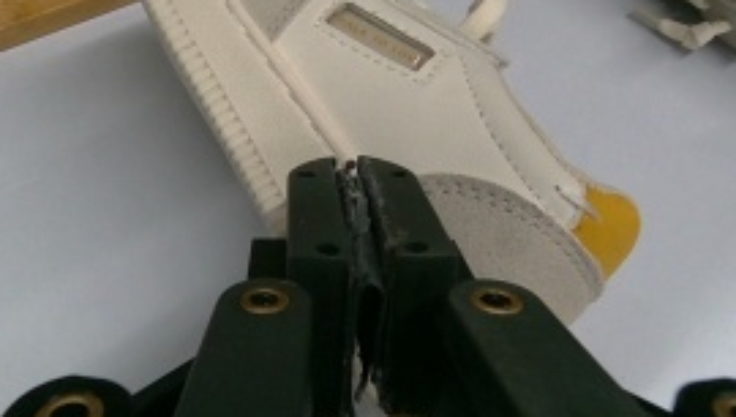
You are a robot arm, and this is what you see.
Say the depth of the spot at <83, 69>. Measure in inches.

7.9

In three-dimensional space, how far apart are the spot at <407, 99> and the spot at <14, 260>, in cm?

12.0

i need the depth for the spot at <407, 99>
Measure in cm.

14.0

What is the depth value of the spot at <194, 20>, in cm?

12.8

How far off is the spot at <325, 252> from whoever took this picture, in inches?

3.2

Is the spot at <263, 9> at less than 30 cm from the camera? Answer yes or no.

Yes.

